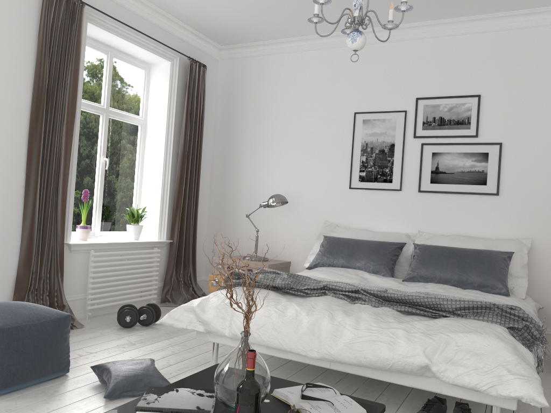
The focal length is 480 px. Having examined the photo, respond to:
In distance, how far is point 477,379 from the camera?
2192 millimetres

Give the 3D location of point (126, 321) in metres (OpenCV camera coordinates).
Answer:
(-1.25, 0.97, 4.00)

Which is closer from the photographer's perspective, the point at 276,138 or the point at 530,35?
the point at 530,35

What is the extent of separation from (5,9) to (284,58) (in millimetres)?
2881

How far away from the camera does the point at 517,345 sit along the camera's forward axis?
2376 millimetres

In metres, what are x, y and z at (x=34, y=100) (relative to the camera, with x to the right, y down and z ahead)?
(-1.86, -0.82, 3.70)

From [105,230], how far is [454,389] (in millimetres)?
3723

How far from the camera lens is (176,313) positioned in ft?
9.97

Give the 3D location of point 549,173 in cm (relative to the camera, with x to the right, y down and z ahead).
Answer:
(241, -29, 420)

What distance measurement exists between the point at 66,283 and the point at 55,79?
1.70 m

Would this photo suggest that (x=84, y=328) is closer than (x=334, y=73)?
Yes

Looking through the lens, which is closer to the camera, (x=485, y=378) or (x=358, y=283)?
(x=485, y=378)

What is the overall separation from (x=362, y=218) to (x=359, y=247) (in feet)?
2.12

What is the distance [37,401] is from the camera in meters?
2.45

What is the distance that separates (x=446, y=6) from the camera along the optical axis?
4318 mm

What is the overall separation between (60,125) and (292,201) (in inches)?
98.5

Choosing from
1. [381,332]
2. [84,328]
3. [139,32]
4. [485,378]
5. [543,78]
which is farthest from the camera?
[139,32]

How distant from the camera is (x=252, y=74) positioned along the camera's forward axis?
5.66m

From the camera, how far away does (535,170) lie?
4.25 meters

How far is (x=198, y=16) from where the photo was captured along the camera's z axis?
4.94 meters

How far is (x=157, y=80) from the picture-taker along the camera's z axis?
5.24m

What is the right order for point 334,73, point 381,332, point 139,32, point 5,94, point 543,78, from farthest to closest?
1. point 334,73
2. point 139,32
3. point 543,78
4. point 5,94
5. point 381,332

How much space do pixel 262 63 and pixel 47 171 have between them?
2817 mm
